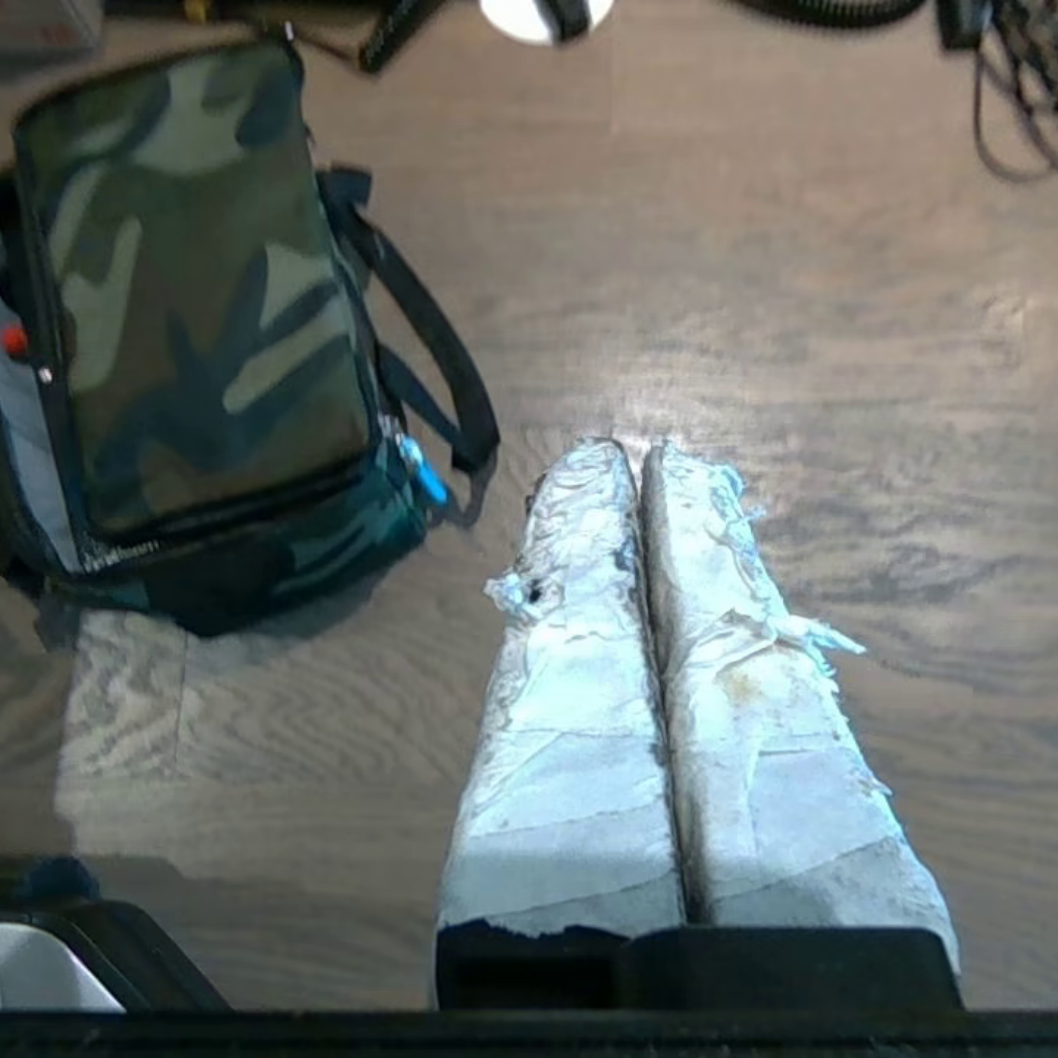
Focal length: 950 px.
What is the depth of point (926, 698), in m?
0.634
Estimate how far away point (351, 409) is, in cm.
51.3
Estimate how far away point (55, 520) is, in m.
0.520
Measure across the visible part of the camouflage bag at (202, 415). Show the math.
Actual size ~ 34.1 cm
Opposite edges: (28, 109), (306, 599)
Size in pixels = sqrt((306 - 28)**2 + (599 - 109)**2) = 563 px
